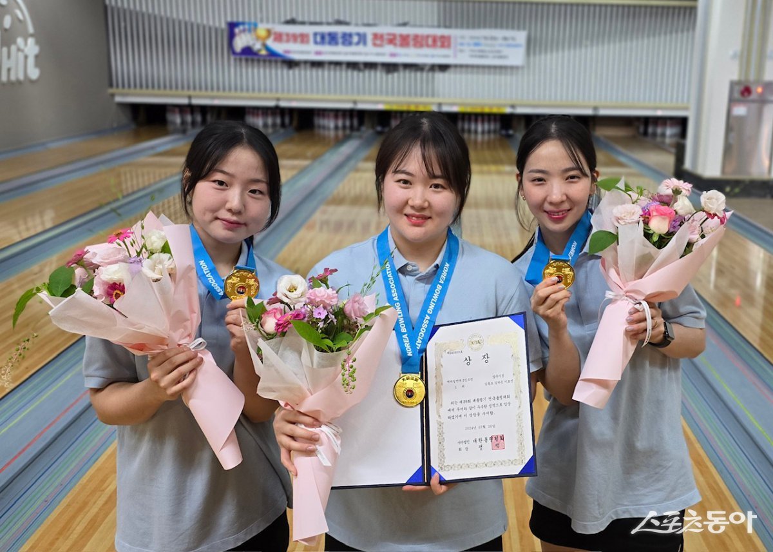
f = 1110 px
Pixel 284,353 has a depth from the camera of 6.3 feet.
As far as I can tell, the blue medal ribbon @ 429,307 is 7.0 feet from the camera.
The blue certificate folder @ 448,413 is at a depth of 6.8 feet.
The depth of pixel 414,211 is 6.9 feet.
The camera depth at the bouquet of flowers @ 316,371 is 6.3 feet.
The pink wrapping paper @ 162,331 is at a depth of 6.4 feet.
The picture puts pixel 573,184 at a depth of 7.3 feet.
